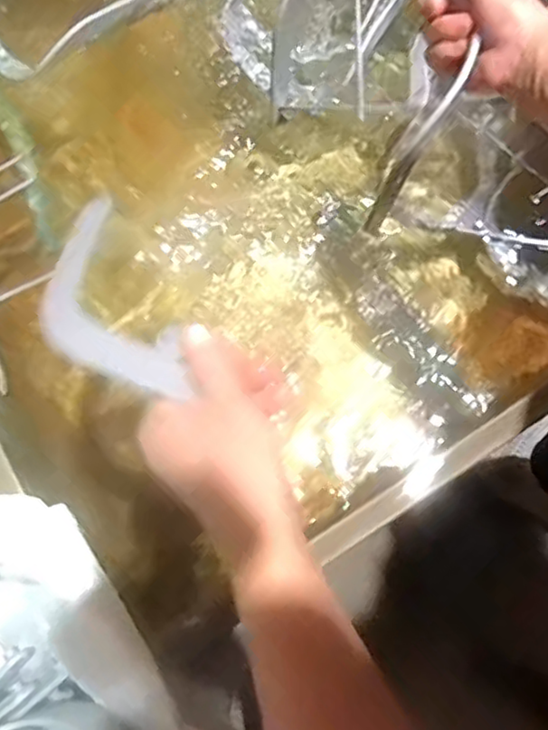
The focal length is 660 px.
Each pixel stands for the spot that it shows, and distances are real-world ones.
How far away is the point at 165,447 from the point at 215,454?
25 mm

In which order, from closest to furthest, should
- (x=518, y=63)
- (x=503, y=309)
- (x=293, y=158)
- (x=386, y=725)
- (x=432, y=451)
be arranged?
(x=386, y=725)
(x=518, y=63)
(x=432, y=451)
(x=293, y=158)
(x=503, y=309)

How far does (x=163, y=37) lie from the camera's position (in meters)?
0.673

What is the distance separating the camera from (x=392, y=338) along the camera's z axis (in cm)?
60.2

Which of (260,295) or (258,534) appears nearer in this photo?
(258,534)

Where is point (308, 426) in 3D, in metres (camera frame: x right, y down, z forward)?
(0.031, 0.055, 0.588)

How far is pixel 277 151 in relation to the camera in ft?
2.134

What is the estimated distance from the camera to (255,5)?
68.1cm

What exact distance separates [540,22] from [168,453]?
0.359 metres

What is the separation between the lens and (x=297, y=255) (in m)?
0.615

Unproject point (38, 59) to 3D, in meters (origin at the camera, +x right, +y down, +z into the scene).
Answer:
(-0.250, -0.325, 0.688)

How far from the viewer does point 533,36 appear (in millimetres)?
407

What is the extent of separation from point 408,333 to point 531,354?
0.186 metres

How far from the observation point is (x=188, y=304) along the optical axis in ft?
1.984

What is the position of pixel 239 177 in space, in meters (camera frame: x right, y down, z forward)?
(-0.034, -0.184, 0.635)

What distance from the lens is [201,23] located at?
0.675 meters

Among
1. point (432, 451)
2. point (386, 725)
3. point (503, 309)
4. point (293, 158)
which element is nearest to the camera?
point (386, 725)

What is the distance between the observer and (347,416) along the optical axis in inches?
23.31

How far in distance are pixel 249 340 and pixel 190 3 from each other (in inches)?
14.85

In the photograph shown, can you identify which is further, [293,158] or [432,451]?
[293,158]

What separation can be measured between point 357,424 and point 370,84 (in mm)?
384

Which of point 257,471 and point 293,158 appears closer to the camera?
point 257,471

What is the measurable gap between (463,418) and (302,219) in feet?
0.780
